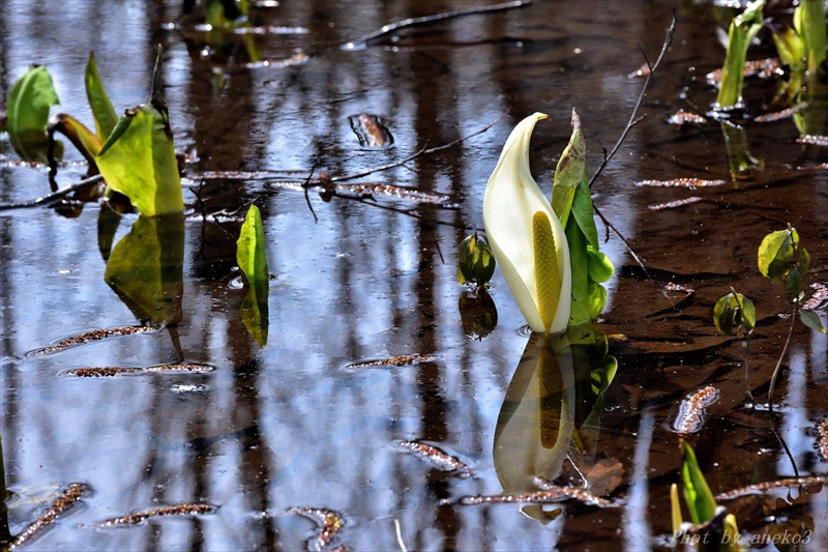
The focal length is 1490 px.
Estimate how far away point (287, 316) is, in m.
1.282
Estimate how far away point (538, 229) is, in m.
1.189
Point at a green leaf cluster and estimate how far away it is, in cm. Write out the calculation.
Location: (581, 230)
Edge pixels: (572, 112), (591, 319)
Size in pixels = sqrt((591 - 572)^2 + (319 - 112)^2) = 208 px
True size: about 17.0 cm
Distance from the camera = focal length * true size / size in pixels = 1490 * 17.0 / 208 = 121.8 cm
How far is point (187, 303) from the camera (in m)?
1.317
